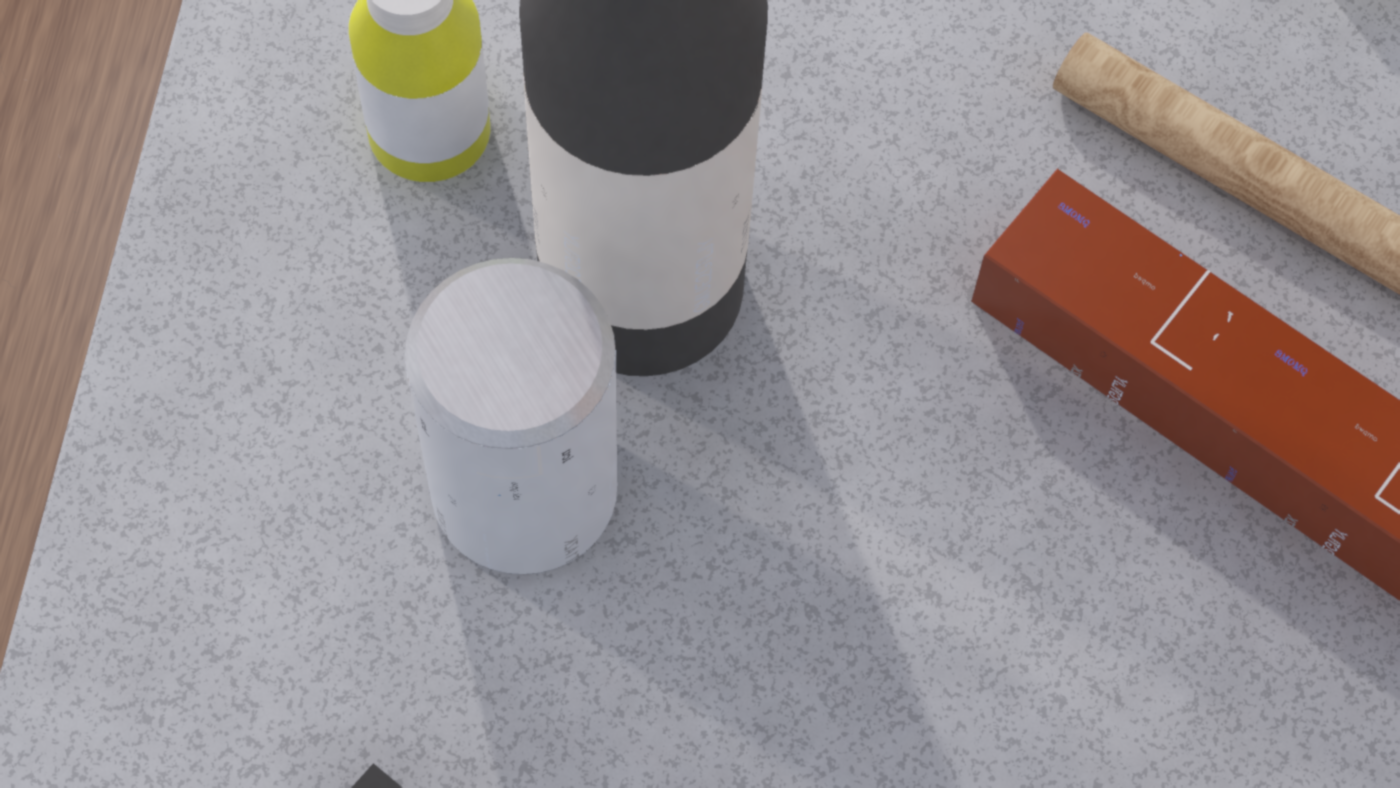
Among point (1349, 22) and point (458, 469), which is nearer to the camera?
point (458, 469)

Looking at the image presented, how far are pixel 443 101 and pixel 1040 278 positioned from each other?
0.729ft

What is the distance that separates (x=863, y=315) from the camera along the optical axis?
938mm

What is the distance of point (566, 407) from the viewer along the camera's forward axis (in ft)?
2.58

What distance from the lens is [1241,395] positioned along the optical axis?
0.89m

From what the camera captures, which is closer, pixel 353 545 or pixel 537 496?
pixel 537 496

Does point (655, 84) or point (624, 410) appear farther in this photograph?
point (624, 410)

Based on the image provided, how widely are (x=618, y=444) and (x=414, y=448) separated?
0.241ft

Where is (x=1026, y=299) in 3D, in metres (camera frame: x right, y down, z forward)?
(0.117, -0.034, 0.910)

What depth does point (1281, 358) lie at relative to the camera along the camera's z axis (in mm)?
892

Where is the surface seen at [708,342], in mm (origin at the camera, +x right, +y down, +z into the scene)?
(3, -19, 920)

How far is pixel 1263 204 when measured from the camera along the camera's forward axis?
0.94 m

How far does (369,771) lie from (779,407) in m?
0.20

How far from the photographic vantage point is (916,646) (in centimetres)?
88.6

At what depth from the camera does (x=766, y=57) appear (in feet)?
3.22

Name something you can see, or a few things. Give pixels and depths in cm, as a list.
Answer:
- can [516, 413]: 78.5 cm

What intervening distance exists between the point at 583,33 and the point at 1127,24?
0.32 meters

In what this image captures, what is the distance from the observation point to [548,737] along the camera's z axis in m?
0.87
